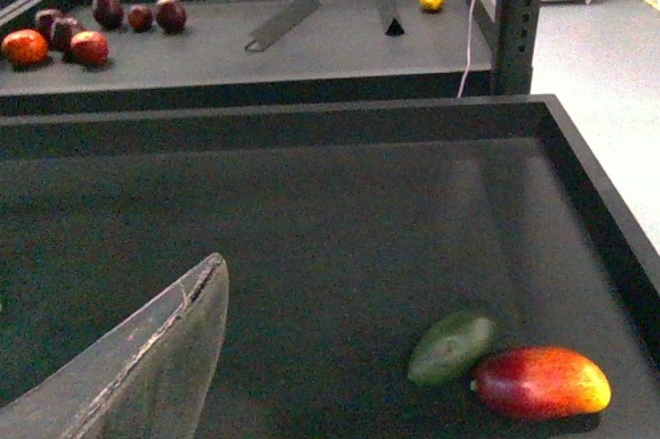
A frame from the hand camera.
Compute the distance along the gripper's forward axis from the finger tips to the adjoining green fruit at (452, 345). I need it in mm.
268 mm.
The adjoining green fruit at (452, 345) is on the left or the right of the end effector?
Right.
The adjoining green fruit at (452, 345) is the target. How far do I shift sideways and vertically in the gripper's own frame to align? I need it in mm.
39 mm right, then 334 mm down.
